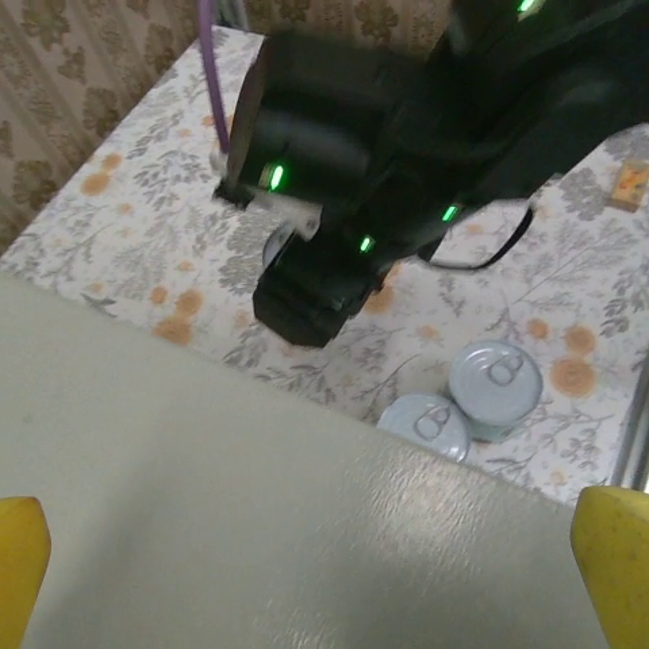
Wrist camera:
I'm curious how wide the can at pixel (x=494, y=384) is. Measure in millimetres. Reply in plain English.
It's about 74 millimetres across.
